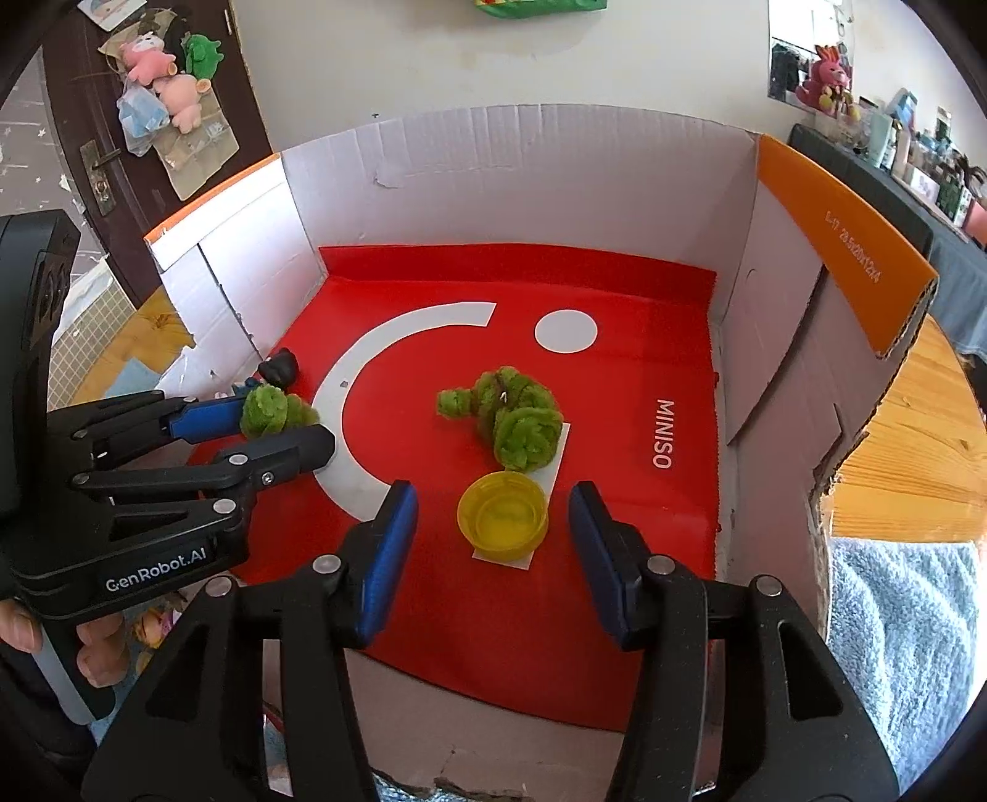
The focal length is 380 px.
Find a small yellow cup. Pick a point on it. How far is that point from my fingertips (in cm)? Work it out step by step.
Where the fingertips would meet: at (494, 498), depth ≈ 12.9 cm
Small yellow cup: at (502, 513), depth ≈ 12.6 cm
Forward = object depth - fingertip depth = 12.6 - 12.9 = -0.3 cm
Right of the fingertips ≈ 0.3 cm
Down from the fingertips ≈ 0.5 cm
Total distance = √(forward² + right² + down²) = √((-0.3)² + 0.3² + 0.5²) = 0.7 cm
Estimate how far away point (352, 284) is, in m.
0.25
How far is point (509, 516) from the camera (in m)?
0.12
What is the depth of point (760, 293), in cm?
12.7
